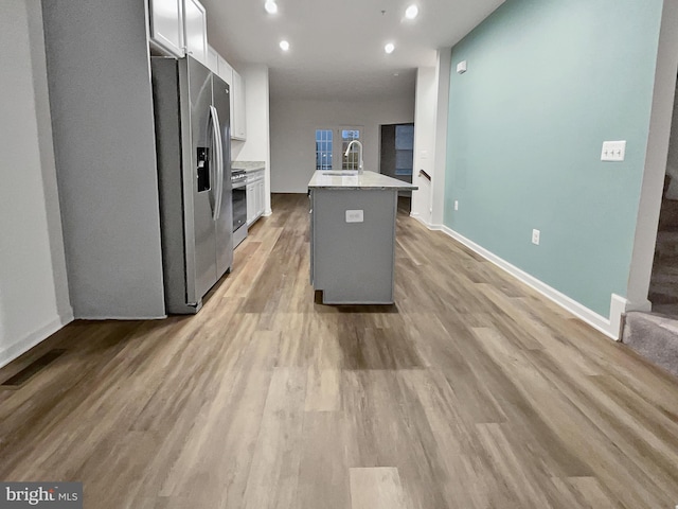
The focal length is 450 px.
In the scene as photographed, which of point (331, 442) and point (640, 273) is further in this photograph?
point (640, 273)

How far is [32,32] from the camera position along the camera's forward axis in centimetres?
241

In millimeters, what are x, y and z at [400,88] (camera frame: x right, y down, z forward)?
(1384, -3703, 10047)

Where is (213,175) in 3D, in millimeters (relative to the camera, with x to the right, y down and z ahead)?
(-912, -573, 3268)

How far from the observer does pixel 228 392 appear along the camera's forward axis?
2020 mm

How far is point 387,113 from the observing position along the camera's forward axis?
1268 centimetres

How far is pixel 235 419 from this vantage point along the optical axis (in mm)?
1814

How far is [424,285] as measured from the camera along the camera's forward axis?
12.5ft

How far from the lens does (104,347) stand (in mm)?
2467

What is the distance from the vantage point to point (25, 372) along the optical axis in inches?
84.7

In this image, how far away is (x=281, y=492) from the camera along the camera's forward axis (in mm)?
1416

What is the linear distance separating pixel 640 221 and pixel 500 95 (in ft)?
7.74

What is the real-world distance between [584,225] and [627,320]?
0.73m

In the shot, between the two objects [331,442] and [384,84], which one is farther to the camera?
[384,84]

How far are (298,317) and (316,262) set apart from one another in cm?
46

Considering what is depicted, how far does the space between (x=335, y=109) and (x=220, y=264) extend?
9.95 metres

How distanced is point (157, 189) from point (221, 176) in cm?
65

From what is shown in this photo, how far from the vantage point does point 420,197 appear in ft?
26.2

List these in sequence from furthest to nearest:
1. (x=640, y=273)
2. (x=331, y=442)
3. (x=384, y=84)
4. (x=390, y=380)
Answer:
(x=384, y=84)
(x=640, y=273)
(x=390, y=380)
(x=331, y=442)

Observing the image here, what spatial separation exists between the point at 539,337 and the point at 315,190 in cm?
172

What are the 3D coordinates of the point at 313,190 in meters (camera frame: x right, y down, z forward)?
(-0.18, -0.45, 3.14)

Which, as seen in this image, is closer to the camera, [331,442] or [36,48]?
[331,442]

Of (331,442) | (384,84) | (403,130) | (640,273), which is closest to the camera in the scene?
(331,442)
